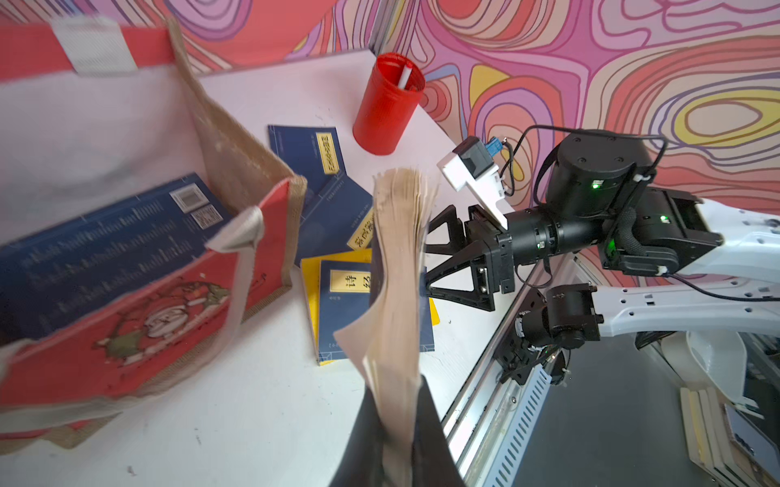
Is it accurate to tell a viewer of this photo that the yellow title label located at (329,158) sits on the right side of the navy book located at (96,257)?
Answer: Yes.
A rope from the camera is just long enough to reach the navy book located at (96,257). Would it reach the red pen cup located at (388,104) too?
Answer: No.
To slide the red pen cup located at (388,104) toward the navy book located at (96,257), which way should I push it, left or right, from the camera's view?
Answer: Left.
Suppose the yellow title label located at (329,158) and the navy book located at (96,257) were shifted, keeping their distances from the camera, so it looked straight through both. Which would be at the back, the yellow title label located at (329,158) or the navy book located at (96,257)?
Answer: The yellow title label.
